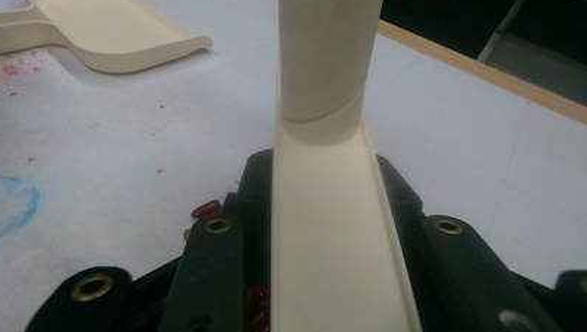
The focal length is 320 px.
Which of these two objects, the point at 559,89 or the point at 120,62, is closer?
the point at 120,62

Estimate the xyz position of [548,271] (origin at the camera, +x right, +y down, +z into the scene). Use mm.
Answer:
(150, 62, 188)

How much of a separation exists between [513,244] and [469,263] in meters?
0.17

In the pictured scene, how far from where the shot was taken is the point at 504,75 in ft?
1.34

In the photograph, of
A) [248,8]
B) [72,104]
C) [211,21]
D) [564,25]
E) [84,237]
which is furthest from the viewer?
[564,25]

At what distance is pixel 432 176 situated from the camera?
0.23 meters

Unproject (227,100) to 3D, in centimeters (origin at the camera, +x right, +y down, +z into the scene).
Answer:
(-5.2, -5.1, 24.8)

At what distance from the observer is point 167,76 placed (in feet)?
0.84

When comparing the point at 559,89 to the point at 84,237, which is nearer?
the point at 84,237

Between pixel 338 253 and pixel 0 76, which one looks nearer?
pixel 338 253

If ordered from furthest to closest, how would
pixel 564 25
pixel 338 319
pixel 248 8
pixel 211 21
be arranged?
pixel 564 25 > pixel 248 8 > pixel 211 21 > pixel 338 319

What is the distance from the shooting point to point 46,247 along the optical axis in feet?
0.49

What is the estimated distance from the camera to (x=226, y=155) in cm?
20.8

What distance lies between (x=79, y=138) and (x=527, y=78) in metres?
1.70

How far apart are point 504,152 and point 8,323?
1.072 ft

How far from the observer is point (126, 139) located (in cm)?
20.3

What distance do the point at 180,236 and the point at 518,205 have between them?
8.79 inches

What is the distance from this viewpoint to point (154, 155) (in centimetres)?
19.7

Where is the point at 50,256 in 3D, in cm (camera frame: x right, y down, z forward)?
(-11.3, 4.2, 14.6)

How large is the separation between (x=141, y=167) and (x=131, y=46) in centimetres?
14.5

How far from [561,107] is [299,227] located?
428 mm

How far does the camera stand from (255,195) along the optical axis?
0.09 m

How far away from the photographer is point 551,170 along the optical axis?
0.26m
